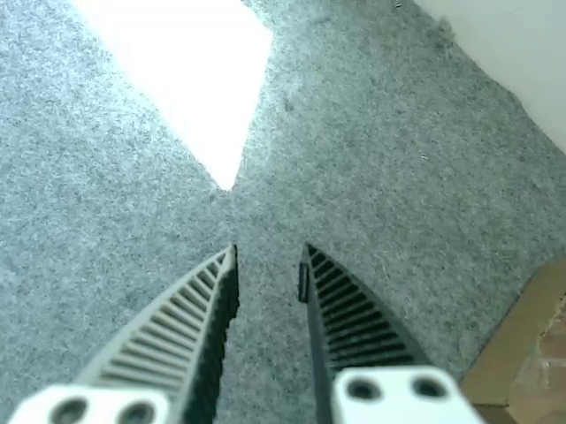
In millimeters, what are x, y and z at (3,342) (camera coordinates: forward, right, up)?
(212, -149, -67)

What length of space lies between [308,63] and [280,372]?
242 mm

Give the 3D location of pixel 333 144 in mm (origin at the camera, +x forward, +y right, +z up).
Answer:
(314, 41, 57)

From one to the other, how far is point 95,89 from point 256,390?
0.727 feet

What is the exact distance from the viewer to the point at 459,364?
276mm

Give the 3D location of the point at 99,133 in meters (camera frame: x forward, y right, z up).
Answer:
(0.262, -0.120, 0.054)

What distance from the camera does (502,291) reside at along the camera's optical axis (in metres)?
0.311

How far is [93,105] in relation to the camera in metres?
0.268

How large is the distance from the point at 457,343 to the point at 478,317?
0.029 meters

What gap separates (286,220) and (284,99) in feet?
0.346

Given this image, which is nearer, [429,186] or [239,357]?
[239,357]

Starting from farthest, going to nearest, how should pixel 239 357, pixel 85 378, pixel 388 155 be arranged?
pixel 388 155 → pixel 239 357 → pixel 85 378

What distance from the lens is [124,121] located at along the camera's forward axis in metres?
0.269

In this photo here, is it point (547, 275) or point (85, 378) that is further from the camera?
point (547, 275)

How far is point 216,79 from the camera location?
0.986ft

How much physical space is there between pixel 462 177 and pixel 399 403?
0.995ft

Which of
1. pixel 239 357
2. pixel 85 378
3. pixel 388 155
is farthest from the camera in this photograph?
pixel 388 155

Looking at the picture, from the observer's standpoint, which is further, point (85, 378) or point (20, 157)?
point (20, 157)

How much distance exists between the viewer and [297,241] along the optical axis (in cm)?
27.2

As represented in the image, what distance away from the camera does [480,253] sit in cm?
31.7

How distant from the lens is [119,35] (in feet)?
0.971

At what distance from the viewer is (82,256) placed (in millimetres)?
236

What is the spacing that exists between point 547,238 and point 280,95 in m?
0.257
